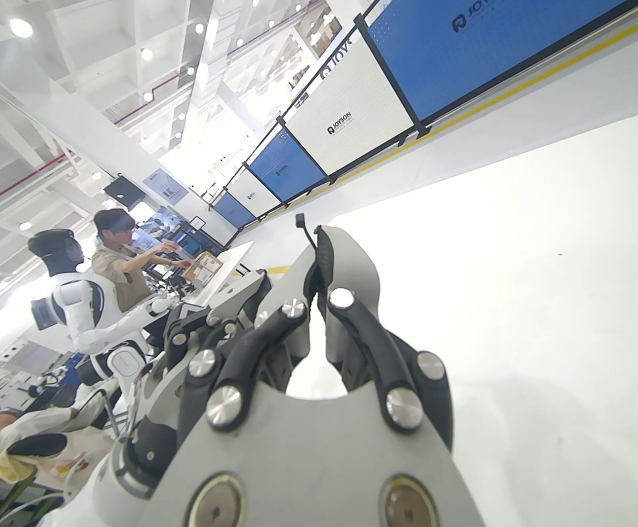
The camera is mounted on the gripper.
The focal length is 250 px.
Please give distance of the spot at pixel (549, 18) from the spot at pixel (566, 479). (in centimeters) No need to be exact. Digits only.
239
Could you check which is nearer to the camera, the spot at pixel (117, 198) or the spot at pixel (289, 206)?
spot at pixel (289, 206)
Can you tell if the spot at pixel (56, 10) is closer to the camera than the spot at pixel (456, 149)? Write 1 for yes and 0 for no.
0
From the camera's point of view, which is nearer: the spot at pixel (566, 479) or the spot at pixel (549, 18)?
spot at pixel (566, 479)
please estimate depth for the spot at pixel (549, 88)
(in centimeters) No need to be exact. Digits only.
132
